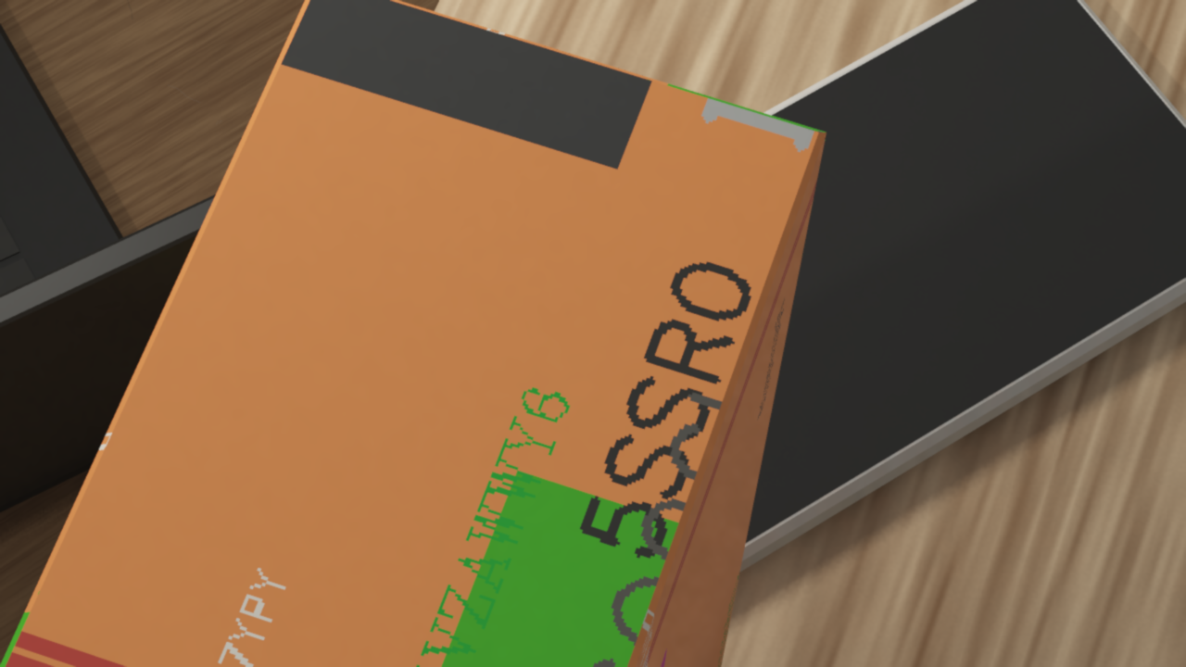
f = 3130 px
**Depth reading at pixel (61, 253)? Tell me briefly.**
The camera sees pixel (61, 253) at a depth of 1.05m.

**Depth reading at pixel (780, 585)? Tell me briefly.**
The camera sees pixel (780, 585) at a depth of 0.56m.

**Depth reading at pixel (106, 48)? Tell me briefly.**
The camera sees pixel (106, 48) at a depth of 1.10m.

**Depth reading at pixel (819, 524)? Tell me briefly.**
The camera sees pixel (819, 524) at a depth of 0.56m.

**Depth reading at pixel (770, 245)? Tell me briefly.**
The camera sees pixel (770, 245) at a depth of 0.37m.

**Depth reading at pixel (516, 33)? Tell me briefly.**
The camera sees pixel (516, 33) at a depth of 0.61m.

**How far does the camera sit from pixel (430, 7)? Tell me briefly.**
Pixel (430, 7) is at a depth of 1.11m.

**Q: distance between pixel (430, 7) and pixel (106, 48)? Tell me briefly.**
The straight-line distance between pixel (430, 7) and pixel (106, 48) is 0.12m.

